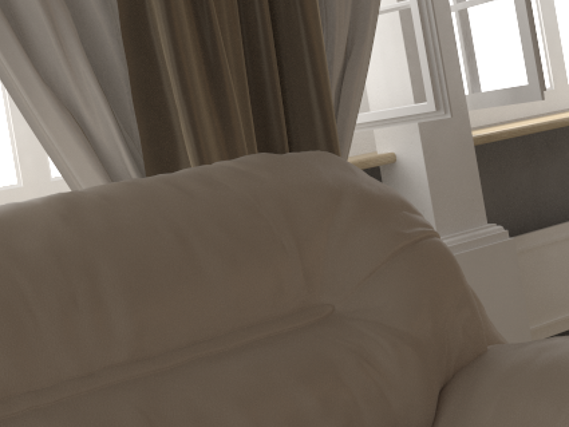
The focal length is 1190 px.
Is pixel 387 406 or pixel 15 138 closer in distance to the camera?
pixel 387 406

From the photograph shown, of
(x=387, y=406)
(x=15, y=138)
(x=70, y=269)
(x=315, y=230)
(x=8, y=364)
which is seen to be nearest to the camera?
(x=8, y=364)

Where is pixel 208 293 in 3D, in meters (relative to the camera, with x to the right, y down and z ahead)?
(-0.10, 0.11, 1.64)

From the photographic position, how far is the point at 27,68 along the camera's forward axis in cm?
230

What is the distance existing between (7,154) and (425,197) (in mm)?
1165

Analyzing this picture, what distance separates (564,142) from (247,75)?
6.44ft

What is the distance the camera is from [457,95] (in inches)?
135

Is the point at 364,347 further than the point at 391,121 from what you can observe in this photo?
No

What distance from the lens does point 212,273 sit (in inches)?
65.0

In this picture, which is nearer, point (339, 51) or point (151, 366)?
point (151, 366)

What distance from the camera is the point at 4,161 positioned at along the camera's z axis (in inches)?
127

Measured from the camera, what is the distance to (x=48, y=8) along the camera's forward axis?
2318 millimetres

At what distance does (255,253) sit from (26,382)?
386 mm

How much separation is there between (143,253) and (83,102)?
0.82 m

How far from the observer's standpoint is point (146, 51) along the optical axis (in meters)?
2.38

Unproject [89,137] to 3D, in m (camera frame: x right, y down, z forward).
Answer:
(-0.40, -0.16, 2.41)

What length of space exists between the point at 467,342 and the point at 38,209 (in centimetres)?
67

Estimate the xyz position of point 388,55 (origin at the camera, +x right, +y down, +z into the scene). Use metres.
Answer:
(0.30, -0.45, 3.39)

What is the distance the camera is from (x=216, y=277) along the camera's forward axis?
5.42ft

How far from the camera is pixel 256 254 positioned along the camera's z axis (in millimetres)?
1702

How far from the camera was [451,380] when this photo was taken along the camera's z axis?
178 centimetres

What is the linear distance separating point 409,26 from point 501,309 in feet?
2.80

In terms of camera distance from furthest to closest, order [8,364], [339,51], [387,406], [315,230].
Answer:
[339,51], [315,230], [387,406], [8,364]
